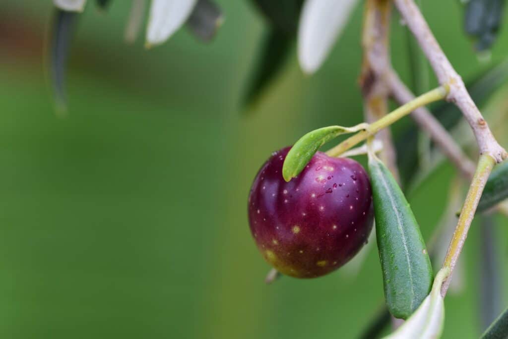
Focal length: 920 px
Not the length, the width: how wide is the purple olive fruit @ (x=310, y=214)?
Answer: Around 0.019 m, I'd say.
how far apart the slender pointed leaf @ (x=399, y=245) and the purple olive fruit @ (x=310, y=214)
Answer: ~0.013 m
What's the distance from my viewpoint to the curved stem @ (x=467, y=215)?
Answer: It's about 0.123 m away.
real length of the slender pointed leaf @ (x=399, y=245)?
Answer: Roughly 0.023 m.
